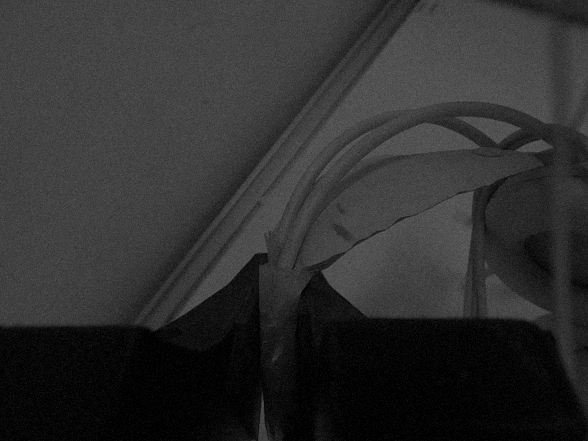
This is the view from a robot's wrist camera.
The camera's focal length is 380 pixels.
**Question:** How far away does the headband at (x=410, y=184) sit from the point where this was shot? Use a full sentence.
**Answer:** The headband at (x=410, y=184) appears at a camera distance of 133 mm.

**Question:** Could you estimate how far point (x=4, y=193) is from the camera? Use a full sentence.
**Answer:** Along the camera's viewing axis, point (x=4, y=193) is 328 mm out.

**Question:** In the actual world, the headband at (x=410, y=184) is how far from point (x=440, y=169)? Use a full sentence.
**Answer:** Measured in 3D, the distance from the headband at (x=410, y=184) to point (x=440, y=169) is 14 mm.

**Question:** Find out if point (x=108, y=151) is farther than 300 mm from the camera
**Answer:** Yes.

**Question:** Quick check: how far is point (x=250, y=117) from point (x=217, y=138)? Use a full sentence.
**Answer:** The 3D distance between point (x=250, y=117) and point (x=217, y=138) comes to 66 mm.

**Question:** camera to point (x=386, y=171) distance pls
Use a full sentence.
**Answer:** By my estimate, point (x=386, y=171) is 135 mm from the camera.

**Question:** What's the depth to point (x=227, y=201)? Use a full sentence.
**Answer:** Point (x=227, y=201) appears at a camera distance of 609 mm.

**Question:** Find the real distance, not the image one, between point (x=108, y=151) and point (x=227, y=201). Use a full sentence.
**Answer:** The segment joining point (x=108, y=151) and point (x=227, y=201) has a length of 238 mm.

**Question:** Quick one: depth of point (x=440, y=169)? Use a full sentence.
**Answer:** The estimated depth of point (x=440, y=169) from the camera is 137 mm.

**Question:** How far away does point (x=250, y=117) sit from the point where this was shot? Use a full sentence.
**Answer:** The range from the camera to point (x=250, y=117) is 549 mm.

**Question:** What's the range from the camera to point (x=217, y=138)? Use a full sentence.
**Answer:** From the viewpoint of this photo, point (x=217, y=138) is 516 mm away.

